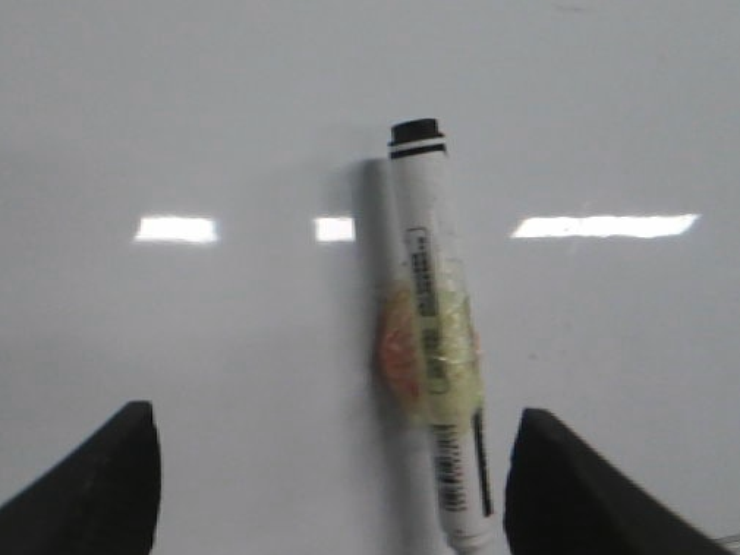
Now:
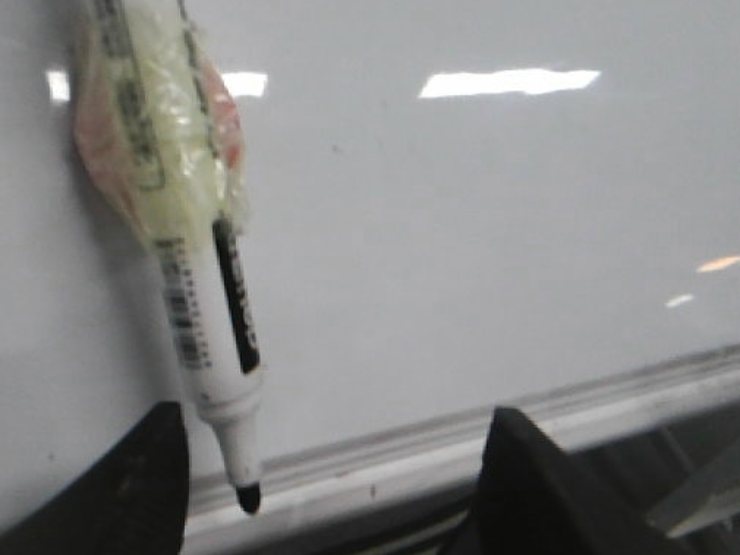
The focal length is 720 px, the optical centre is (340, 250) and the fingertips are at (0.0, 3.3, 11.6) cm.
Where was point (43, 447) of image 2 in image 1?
out of view
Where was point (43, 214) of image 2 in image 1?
[350, 400]
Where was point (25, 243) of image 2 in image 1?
[338, 419]
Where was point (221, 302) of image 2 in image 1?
[475, 467]
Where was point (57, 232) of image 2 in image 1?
[357, 411]
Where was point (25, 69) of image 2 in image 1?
[350, 312]
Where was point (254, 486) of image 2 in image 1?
out of view
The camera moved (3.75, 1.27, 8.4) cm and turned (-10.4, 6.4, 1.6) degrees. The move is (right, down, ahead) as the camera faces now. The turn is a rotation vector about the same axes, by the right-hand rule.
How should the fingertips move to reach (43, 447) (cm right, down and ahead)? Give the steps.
Match in image 1: out of view, so can't triangulate
Estimated depth ≈ 15.4 cm
Right of the camera = (x - centre x) × depth / focal length = (43 - 340) × 15.4 / 720 = -6.4 cm
Down from the camera = (y - centre y) × depth / focal length = (447 - 250) × 15.4 / 720 = 4.2 cm
From the fingertips = (right, down, depth) - fingertips = (-6.4, 4.2, 15.4) - (0.0, 3.3, 11.6) = (-6.4, 0.9, 3.8) cm
Between the fingers? no
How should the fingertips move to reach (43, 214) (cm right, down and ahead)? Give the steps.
Match in image 1: (350, 400)
Lens distortion: small
Without the rotation = (350, 400) rotated by (10.4, -6.4, -1.6) degrees = (272, 268)
Parallax in x = 272 - 43 = 229 px
Pixels from centre = 272 - 340 = -68 px
Depth = (focal length × move right - pixels from centre × move ahead) / parallax = (720 × 3.75 - (-68) × 8.4) / 229 = (2700 - (-571.2)) / 229 = 3271.2 / 229 = 14.3 cm
Right of the camera = (x - centre x) × depth / focal length = (43 - 340) × 14.3 / 720 = -5.9 cm
Down from the camera = (y - centre y) × depth / focal length = (214 - 250) × 14.3 / 720 = -0.7 cm
From the fingertips = (right, down, depth) - fingertips = (-5.9, -0.7, 14.3) - (0.0, 3.3, 11.6) = (-5.9, -4.0, 2.7) cm
Between the fingers? no
